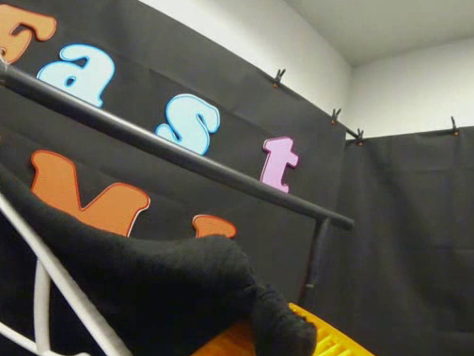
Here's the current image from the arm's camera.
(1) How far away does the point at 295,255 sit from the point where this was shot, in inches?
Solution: 52.1 in
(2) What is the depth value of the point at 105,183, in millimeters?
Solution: 918 mm
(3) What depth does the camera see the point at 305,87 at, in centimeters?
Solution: 227.4 cm
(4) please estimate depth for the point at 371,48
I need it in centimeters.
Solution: 234.2 cm
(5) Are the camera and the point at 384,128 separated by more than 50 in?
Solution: yes
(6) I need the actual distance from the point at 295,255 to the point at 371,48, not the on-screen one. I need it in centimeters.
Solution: 225.6 cm
